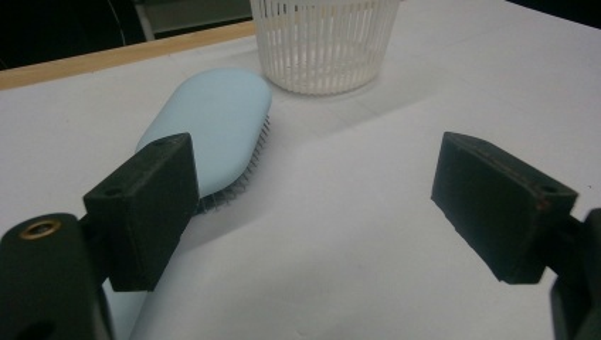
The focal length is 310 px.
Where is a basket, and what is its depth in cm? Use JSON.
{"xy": [322, 37], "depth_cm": 24.9}
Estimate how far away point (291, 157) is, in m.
0.231
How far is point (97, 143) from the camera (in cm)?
23.7
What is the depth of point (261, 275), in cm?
16.6
